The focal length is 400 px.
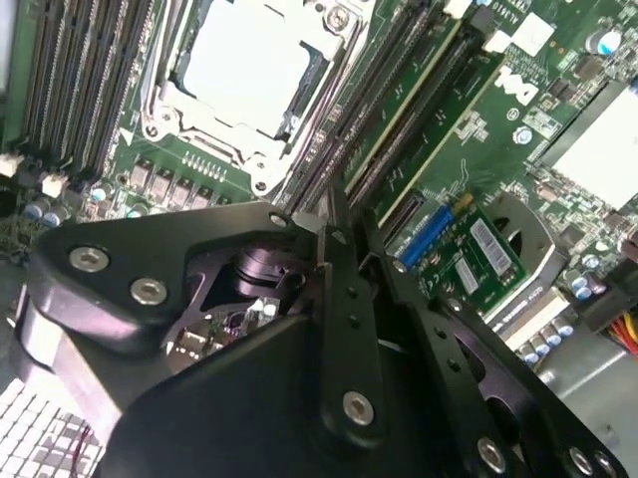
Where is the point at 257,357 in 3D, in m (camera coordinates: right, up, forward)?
(-0.011, -0.022, 0.073)

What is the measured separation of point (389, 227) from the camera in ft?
0.66

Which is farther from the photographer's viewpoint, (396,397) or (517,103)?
(517,103)

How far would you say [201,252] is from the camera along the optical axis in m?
0.09

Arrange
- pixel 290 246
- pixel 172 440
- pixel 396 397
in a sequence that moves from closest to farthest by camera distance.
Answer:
pixel 172 440 → pixel 396 397 → pixel 290 246

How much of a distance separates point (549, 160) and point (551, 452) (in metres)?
0.14

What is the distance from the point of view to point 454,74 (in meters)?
0.16

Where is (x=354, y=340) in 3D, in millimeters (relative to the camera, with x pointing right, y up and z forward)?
(7, -21, 79)

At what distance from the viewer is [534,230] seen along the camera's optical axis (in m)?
0.14

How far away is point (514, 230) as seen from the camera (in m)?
0.15

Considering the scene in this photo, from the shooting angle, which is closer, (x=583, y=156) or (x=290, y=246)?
(x=290, y=246)

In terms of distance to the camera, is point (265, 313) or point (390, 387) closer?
point (390, 387)

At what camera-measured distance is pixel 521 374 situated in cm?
10.0

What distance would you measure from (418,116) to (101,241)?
0.456ft

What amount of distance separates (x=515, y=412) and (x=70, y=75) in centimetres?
20.4

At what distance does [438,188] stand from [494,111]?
0.04m

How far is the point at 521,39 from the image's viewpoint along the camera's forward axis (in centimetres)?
15.8

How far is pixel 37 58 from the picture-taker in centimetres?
16.5

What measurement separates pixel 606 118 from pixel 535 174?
0.117 feet

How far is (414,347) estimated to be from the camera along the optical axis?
3.61 inches

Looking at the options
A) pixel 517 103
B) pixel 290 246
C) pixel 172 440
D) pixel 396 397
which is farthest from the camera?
pixel 517 103

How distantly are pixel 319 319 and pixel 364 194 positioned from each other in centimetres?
11.8

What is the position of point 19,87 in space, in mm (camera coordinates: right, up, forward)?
(-131, 66, 172)
